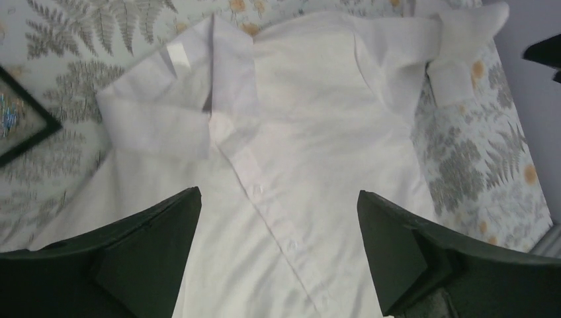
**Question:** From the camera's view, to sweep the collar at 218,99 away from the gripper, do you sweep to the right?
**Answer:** No

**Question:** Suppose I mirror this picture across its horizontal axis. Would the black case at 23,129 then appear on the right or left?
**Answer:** Left

